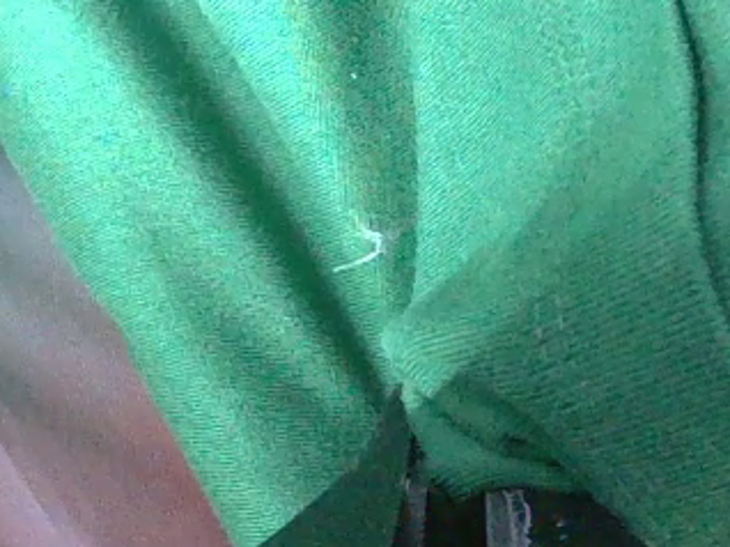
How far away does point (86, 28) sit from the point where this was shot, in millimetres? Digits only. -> 163
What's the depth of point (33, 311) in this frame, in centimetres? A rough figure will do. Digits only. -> 17
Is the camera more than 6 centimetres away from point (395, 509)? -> yes
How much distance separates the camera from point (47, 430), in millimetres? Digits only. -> 161
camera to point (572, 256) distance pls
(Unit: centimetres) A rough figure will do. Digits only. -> 10
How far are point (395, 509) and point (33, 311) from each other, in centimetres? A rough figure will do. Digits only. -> 11
